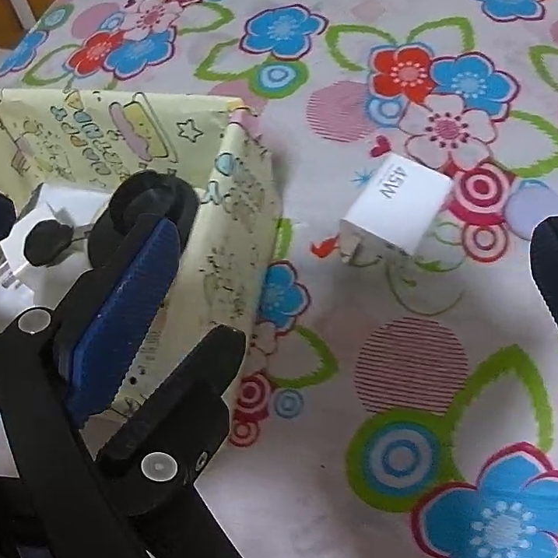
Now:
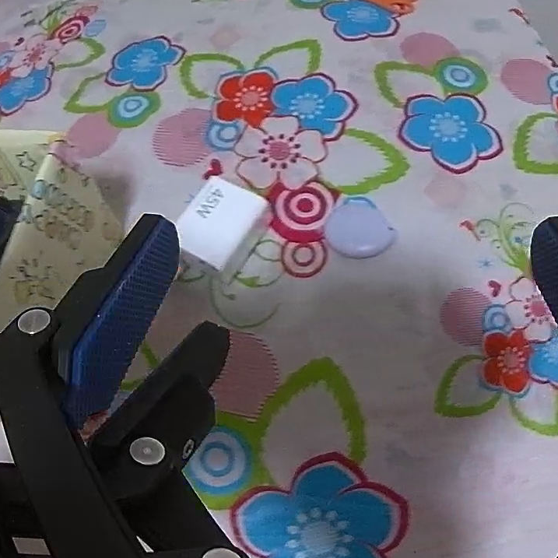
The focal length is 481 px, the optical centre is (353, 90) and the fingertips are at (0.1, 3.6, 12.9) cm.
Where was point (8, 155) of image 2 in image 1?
[165, 122]
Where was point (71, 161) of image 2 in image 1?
[254, 132]
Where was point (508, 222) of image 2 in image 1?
out of view
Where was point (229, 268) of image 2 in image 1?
[416, 252]
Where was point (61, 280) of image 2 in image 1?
[241, 270]
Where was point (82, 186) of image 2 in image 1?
[260, 160]
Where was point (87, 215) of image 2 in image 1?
[261, 194]
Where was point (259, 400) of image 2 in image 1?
[448, 393]
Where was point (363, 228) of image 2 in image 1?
[542, 211]
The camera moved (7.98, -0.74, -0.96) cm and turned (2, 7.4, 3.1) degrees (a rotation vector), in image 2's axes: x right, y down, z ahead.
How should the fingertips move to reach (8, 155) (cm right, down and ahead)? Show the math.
Same point in image 1: (165, 122)
Lens distortion: too large to triangulate
Depth by eye ≈ 23.0 cm
Right of the camera ≈ -20.5 cm
Down from the camera ≈ 3.9 cm
Offset = (right, down, depth) - fingertips = (-20.5, 3.9, 23.0) - (0.1, 3.6, 12.9) = (-20.6, 0.3, 10.1) cm
Is that point where the fingertips would close? no
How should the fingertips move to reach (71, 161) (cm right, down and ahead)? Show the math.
Same point in image 1: (254, 132)
Lens distortion: too large to triangulate
Depth by eye ≈ 23.0 cm
Right of the camera ≈ -15.6 cm
Down from the camera ≈ 3.9 cm
Offset = (right, down, depth) - fingertips = (-15.6, 3.9, 23.0) - (0.1, 3.6, 12.9) = (-15.7, 0.3, 10.1) cm
Is that point where the fingertips would close? no
